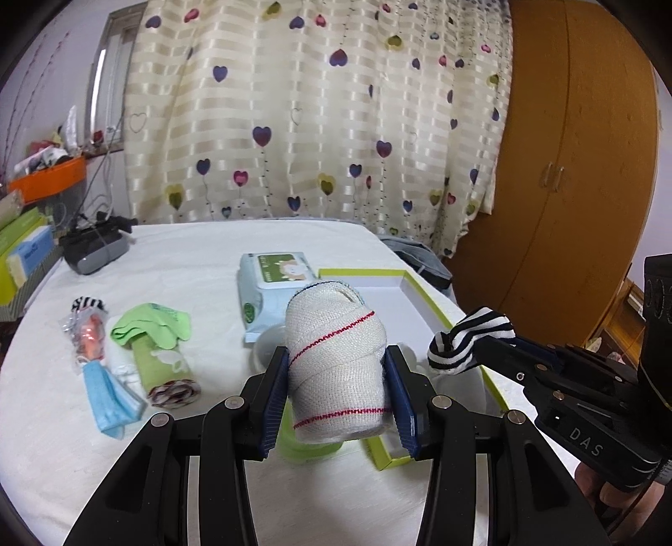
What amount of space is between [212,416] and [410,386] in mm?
67

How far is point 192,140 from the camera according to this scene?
0.523 m

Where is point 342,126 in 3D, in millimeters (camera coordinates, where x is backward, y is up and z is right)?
(-681, 481, 21)

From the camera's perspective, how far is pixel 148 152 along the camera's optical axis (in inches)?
17.90

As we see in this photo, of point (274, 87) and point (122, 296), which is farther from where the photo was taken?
point (274, 87)

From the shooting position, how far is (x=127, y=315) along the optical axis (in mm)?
213

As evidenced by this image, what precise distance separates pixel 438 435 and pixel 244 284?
0.288 meters

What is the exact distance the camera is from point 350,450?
0.196 m

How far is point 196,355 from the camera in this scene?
9.87 inches

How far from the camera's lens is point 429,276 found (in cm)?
75.0

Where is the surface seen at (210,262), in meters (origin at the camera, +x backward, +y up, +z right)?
(-0.406, 0.039, -0.213)

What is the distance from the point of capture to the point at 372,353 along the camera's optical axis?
102mm

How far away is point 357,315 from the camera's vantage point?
10.9 cm

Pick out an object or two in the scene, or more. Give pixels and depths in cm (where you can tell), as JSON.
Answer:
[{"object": "clear packet", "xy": [87, 336]}, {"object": "white table", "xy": [189, 269], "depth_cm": 37.9}, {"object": "box", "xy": [378, 289], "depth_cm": 41.5}, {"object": "green cloth roll", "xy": [161, 357], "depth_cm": 19.9}, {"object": "white bandage roll", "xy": [336, 357], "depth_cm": 9.6}, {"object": "blue mask", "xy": [109, 398]}]

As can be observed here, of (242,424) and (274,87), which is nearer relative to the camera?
(242,424)

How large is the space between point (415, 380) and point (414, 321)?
28.7 cm

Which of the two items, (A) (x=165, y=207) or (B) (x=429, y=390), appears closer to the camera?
(B) (x=429, y=390)

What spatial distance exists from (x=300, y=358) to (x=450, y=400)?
60 millimetres
